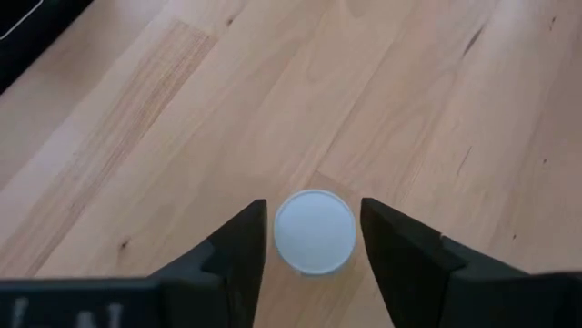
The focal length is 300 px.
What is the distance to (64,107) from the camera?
0.534 ft

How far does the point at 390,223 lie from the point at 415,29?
0.138 metres

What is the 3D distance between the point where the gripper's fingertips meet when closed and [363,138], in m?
0.063

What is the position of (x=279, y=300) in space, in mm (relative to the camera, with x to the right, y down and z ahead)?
(-5, 62, 134)

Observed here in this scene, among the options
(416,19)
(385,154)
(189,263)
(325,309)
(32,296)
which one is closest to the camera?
(32,296)

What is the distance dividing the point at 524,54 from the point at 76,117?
25.6 cm

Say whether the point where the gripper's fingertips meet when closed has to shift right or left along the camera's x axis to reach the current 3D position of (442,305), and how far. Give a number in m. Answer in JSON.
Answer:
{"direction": "right", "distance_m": 0.023}

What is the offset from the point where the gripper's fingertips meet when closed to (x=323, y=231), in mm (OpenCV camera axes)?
(-2, -1, -32)

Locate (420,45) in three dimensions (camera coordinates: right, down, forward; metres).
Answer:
(0.076, -0.070, 0.171)

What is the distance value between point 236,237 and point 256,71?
4.61 inches

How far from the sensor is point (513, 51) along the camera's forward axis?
0.168 metres

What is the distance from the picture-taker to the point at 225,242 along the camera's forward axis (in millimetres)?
72

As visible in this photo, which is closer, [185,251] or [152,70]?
[185,251]

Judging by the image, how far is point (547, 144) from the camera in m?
0.152

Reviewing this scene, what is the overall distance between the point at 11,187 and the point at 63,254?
0.157 feet

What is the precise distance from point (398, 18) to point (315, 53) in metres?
0.056

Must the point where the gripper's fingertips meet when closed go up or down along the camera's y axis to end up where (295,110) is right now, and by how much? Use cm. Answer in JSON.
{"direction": "up", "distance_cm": 4.8}

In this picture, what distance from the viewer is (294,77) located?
0.166 metres

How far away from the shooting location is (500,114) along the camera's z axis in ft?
0.516

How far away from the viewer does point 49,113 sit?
0.162m

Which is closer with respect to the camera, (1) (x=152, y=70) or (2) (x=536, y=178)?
(2) (x=536, y=178)

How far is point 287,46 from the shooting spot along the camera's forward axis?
0.171m

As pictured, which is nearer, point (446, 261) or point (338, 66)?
point (446, 261)

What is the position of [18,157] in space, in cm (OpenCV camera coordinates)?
(-14.5, -0.4, 15.5)

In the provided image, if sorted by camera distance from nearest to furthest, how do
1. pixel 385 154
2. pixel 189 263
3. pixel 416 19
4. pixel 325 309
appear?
pixel 189 263 < pixel 325 309 < pixel 385 154 < pixel 416 19

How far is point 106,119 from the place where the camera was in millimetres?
160

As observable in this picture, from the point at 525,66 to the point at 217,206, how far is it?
18.7 centimetres
